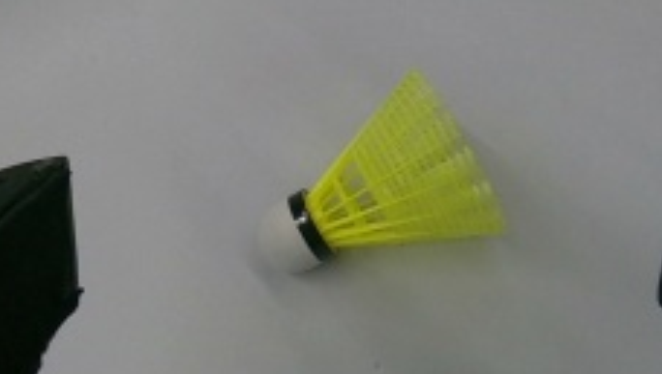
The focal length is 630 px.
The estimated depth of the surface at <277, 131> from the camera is 265 mm.
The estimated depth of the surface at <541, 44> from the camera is 282 mm.
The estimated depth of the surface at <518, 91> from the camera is 270 mm.
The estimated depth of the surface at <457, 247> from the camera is 237 mm.
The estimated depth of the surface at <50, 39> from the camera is 296 mm.
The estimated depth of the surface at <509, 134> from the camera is 260 mm.
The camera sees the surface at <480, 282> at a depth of 230 mm.
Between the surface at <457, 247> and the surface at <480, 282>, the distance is 15 mm.
